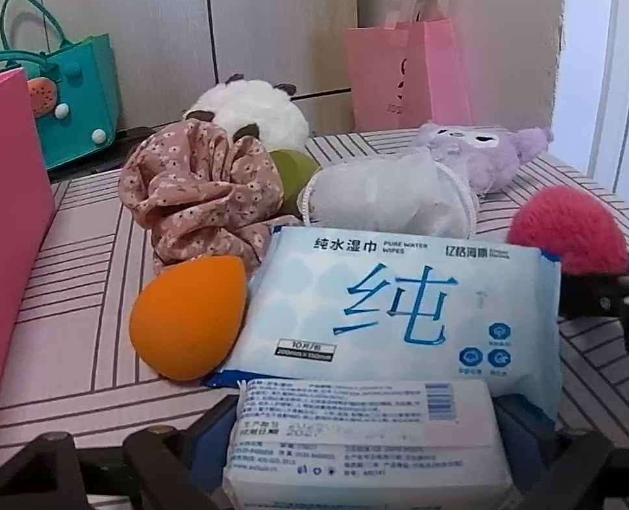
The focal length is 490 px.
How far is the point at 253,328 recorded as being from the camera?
0.18 meters

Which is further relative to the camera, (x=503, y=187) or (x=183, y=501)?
(x=503, y=187)

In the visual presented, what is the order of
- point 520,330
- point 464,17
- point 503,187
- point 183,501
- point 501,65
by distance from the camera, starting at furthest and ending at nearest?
point 464,17 > point 501,65 > point 503,187 > point 520,330 > point 183,501

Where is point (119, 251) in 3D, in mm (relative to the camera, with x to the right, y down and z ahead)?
(-115, -4, 271)

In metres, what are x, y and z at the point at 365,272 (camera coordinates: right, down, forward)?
(0.019, 0.006, 0.184)

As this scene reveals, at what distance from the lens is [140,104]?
0.98 meters

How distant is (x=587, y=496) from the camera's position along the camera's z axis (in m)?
0.07

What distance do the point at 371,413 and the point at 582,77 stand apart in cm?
61.1

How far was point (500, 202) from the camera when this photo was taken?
0.30 m

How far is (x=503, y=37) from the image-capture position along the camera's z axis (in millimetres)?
625

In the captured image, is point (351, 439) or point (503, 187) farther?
point (503, 187)

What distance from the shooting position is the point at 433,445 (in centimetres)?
12.1

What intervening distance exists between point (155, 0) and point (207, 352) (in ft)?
3.16

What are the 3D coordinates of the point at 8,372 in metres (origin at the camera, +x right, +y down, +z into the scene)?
(-0.143, 0.050, 0.187)

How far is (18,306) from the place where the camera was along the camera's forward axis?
22.5 cm

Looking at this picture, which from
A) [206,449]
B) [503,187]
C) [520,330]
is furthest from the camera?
[503,187]

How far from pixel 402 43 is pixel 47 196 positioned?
682mm

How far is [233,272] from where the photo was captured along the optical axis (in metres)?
0.18

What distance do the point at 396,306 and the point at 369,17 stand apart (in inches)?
41.35

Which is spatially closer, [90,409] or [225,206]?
[90,409]

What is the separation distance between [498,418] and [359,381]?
43 millimetres

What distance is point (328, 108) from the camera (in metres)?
1.16

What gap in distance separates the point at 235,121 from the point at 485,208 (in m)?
0.16
